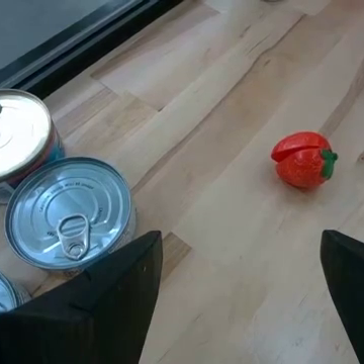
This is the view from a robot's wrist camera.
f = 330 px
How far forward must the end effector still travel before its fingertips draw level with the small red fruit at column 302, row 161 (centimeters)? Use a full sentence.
The approach-axis offset between the TCP and the small red fruit at column 302, row 161 is 14.8 cm.

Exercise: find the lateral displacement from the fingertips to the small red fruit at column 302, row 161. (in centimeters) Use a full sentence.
Measured sideways from the fingers, the position of the small red fruit at column 302, row 161 is 5.8 cm to the right.

